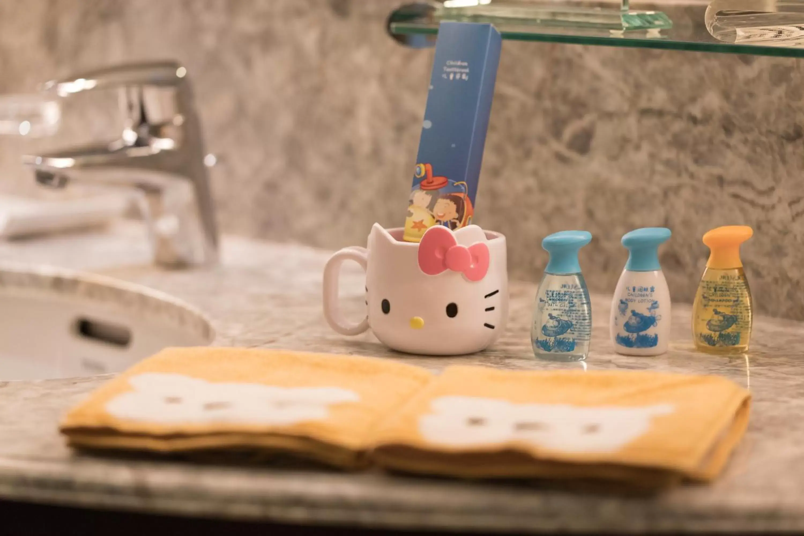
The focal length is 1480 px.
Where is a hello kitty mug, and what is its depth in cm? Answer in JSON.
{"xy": [427, 289], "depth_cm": 81.9}
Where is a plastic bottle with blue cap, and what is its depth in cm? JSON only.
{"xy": [563, 301], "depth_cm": 81.7}
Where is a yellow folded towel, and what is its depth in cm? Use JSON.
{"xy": [568, 424], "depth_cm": 68.0}
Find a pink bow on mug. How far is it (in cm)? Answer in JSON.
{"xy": [452, 255], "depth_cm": 81.0}
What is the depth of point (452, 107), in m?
0.847
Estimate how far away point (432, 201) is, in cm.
84.2
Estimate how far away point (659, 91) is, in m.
0.945
